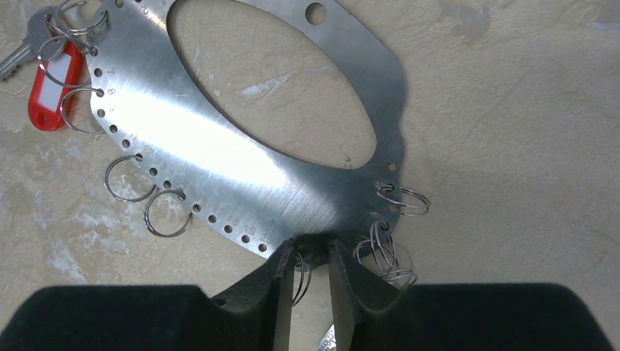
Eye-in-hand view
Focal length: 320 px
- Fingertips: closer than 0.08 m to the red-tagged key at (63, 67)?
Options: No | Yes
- No
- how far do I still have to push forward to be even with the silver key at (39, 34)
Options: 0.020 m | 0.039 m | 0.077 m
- 0.077 m
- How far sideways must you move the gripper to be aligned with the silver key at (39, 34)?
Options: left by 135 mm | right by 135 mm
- left by 135 mm
